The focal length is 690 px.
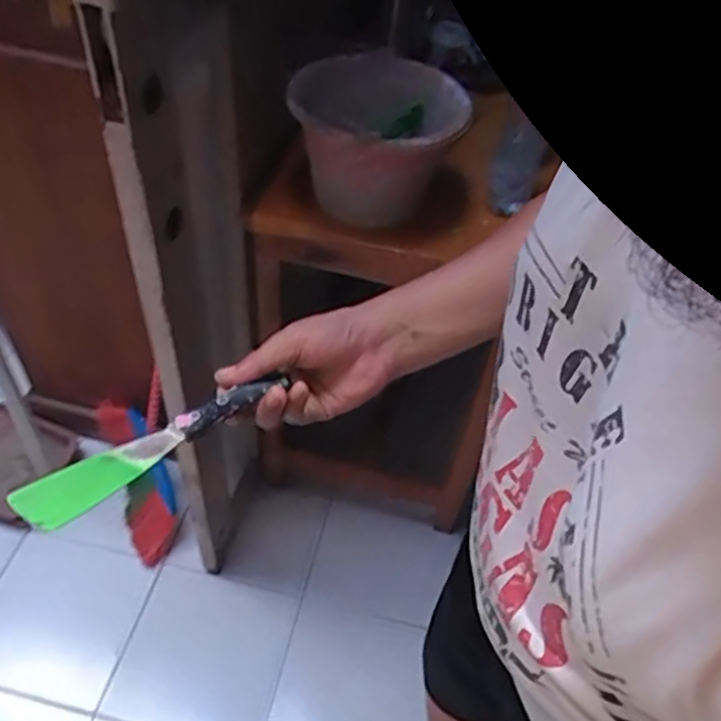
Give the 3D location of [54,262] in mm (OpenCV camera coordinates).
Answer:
(-512, -164, 1153)

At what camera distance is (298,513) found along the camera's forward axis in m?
1.489

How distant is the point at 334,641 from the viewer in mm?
1358

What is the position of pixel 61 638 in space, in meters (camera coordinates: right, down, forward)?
(-0.579, 0.540, 1.335)

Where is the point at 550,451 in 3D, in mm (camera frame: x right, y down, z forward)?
(102, 49, 370)

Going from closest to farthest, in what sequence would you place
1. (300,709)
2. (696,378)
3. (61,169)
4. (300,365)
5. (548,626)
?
(696,378) → (548,626) → (300,365) → (61,169) → (300,709)

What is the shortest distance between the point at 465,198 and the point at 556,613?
0.819 meters

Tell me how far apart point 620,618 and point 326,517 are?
1.263 meters

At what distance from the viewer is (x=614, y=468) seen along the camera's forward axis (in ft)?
0.912

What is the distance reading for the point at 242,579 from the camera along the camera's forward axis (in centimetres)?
141.3

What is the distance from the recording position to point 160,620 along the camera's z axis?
1.366 meters

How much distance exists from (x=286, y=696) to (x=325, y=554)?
28.1cm

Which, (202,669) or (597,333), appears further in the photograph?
(202,669)

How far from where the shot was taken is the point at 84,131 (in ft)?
3.491

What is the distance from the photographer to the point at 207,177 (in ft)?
2.923

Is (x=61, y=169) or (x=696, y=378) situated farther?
(x=61, y=169)

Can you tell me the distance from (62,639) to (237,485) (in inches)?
17.21

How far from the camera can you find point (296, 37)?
1069mm

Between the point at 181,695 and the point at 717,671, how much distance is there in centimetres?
126.5

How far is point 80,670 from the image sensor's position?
1293mm

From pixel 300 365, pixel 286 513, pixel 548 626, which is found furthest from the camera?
pixel 286 513
